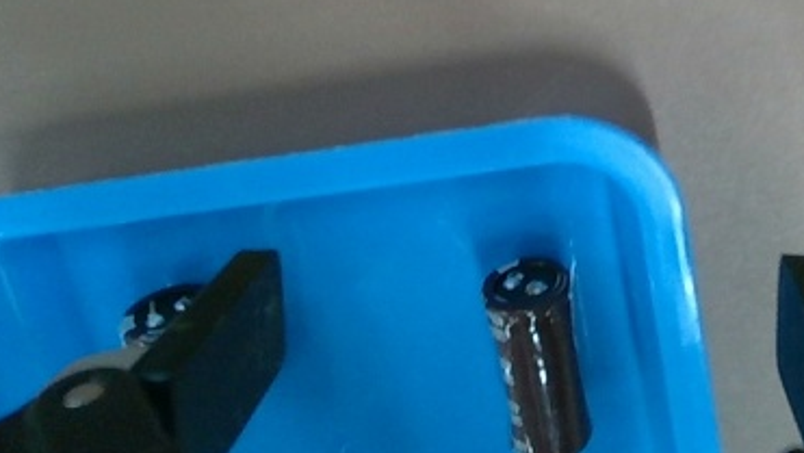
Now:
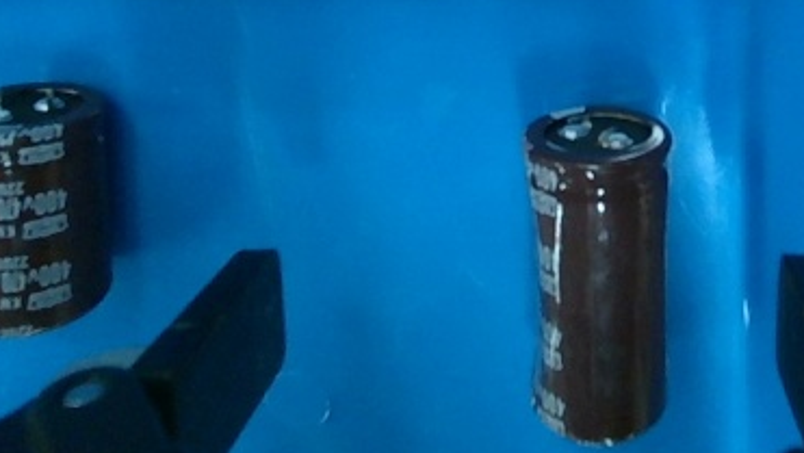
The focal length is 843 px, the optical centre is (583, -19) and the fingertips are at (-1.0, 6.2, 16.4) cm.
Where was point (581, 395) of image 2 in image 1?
[537, 439]
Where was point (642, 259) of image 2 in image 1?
[562, 355]
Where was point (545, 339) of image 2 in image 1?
[510, 409]
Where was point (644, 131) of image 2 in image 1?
[553, 276]
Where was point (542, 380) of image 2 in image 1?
[513, 433]
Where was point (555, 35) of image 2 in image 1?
[494, 218]
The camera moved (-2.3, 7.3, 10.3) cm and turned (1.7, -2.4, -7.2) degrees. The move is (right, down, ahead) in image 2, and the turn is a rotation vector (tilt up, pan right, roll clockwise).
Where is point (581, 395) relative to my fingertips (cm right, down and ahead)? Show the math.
Match in image 1: (537, 439)
Lens distortion: small
Corrected for the turn = (537, 439) rotated by (-1.7, 2.4, 7.2) degrees = (512, 463)
Disparity in x = 512 - 581 = -69 px
Pixels from centre = 512 - 583 = -71 px
Depth = (focal length * move right - pixels from centre * move ahead) / disparity = (843 * (-2.3) - (-71) * 10.3) / (-69) = (-1938.9 - (-731.3)) / (-69) = -1207.6 / (-69) = 17.5 cm
Right of the camera = (x - centre x) * depth / focal length = (581 - 583) * 17.5 / 843 = 0.0 cm
Down from the camera = (y - centre y) * depth / focal length = (395 - (-19)) * 17.5 / 843 = 8.6 cm
Offset = (right, down, depth) - fingertips = (0.0, 8.6, 17.5) - (-1.0, 6.2, 16.4) = (1.0, 2.4, 1.1) cm
Between the fingers? no
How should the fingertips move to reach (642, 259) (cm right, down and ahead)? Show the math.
Match in image 1: (562, 355)
Lens distortion: small
Corrected for the turn = (562, 355) rotated by (-1.7, 2.4, 7.2) degrees = (548, 381)
Disparity in y = 381 - 259 = 122 px
Pixels from centre = 381 - (-19) = 400 px
Depth = (focal length * move down - pixels from centre * move ahead) / disparity = (843 * 7.3 - 400 * 10.3) / 122 = (6153.9 - 4120) / 122 = 2033.9 / 122 = 16.7 cm
Right of the camera = (x - centre x) * depth / focal length = (642 - 583) * 16.7 / 843 = 1.2 cm
Down from the camera = (y - centre y) * depth / focal length = (259 - (-19)) * 16.7 / 843 = 5.5 cm
Offset = (right, down, depth) - fingertips = (1.2, 5.5, 16.7) - (-1.0, 6.2, 16.4) = (2.2, -0.7, 0.3) cm
Between the fingers? maybe
